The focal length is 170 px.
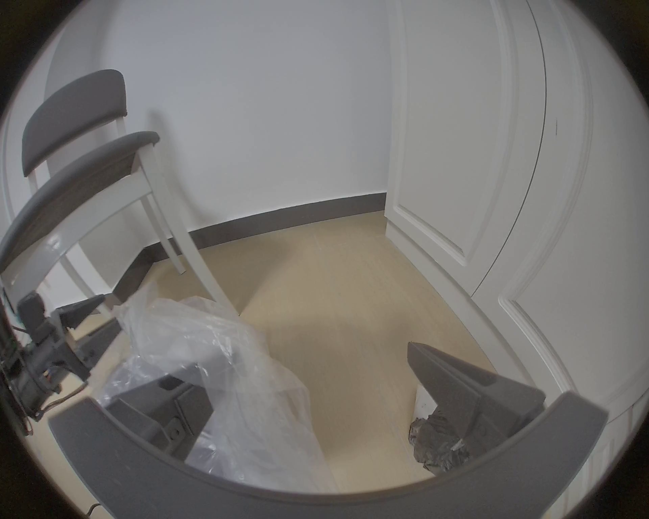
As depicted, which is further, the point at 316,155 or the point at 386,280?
the point at 316,155

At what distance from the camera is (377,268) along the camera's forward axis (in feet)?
1.745

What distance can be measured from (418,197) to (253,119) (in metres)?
0.579

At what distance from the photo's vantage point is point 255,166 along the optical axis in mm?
568

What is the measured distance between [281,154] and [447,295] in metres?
0.694

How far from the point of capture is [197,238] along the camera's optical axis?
0.658 metres

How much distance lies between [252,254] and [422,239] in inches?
22.53

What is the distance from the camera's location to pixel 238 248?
0.671 m

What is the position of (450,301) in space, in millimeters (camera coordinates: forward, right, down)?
(389, 327, 105)

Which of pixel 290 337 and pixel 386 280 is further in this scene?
pixel 386 280

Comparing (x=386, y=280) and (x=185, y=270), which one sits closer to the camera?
(x=386, y=280)

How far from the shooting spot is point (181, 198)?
1.795 ft

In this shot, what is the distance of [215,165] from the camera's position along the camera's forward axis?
520 millimetres

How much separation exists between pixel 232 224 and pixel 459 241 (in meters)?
0.770

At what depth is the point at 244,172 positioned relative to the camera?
0.570 m

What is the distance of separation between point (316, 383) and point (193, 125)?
82.4 cm

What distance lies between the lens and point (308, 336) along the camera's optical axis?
14.99 inches

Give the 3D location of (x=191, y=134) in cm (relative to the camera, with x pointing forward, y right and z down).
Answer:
(42.7, -45.6, -43.0)

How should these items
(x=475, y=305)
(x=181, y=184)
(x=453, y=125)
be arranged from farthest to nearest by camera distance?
(x=181, y=184) > (x=475, y=305) > (x=453, y=125)

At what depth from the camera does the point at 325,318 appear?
1.355 ft

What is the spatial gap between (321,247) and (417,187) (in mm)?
369

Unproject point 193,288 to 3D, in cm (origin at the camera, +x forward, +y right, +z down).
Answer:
(51.2, -44.9, 9.5)

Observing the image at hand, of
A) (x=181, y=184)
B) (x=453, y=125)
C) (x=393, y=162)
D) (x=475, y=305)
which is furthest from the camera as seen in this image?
(x=181, y=184)
